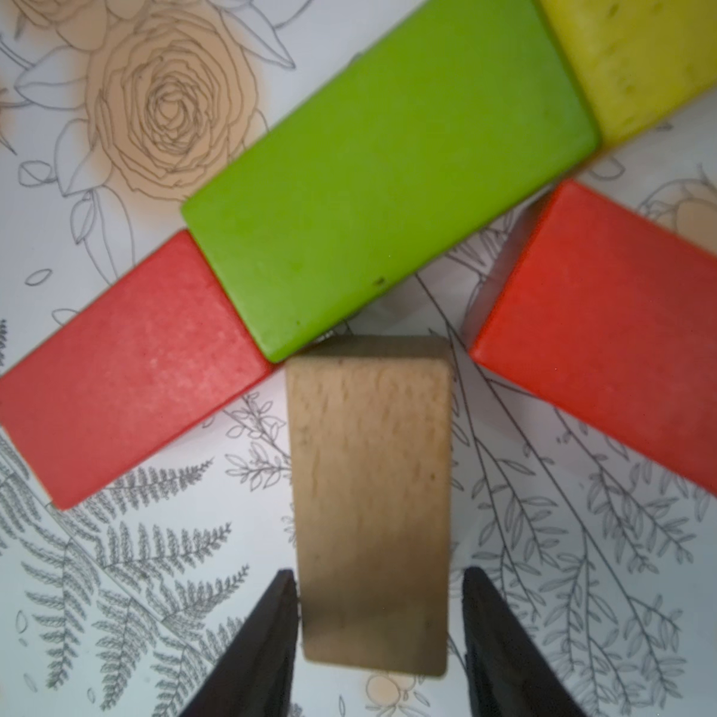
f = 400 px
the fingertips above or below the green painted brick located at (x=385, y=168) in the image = below
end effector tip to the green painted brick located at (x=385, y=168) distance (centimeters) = 9
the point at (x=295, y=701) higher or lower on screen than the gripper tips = lower
